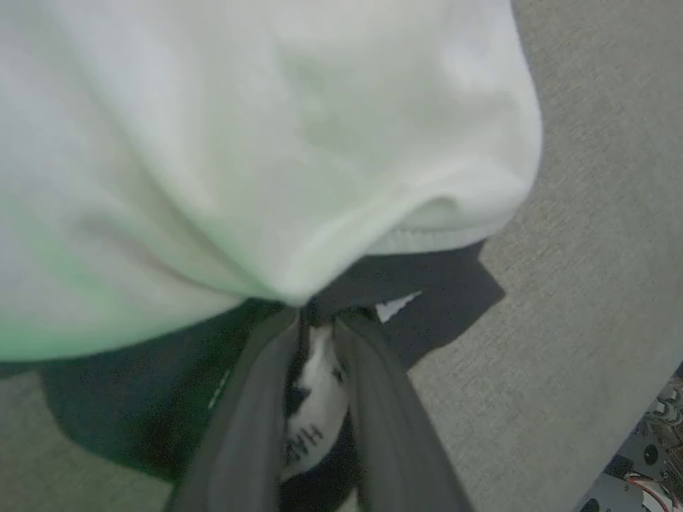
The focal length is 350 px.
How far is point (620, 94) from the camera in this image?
0.727 feet

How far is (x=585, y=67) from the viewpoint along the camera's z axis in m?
0.212

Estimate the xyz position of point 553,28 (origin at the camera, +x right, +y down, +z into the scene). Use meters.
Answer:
(0.121, -0.130, 0.204)

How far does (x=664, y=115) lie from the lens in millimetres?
236

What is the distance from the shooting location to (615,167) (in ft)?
0.704

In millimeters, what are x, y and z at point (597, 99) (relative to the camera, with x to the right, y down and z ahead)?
(150, -92, 214)

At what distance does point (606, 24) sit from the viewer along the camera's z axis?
0.227 metres

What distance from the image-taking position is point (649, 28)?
0.243 meters

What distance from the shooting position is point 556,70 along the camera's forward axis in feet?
0.659

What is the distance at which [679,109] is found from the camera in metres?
0.238

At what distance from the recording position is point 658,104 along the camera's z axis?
0.236 m

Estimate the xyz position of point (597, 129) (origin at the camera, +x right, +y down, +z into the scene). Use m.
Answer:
(0.146, -0.073, 0.211)
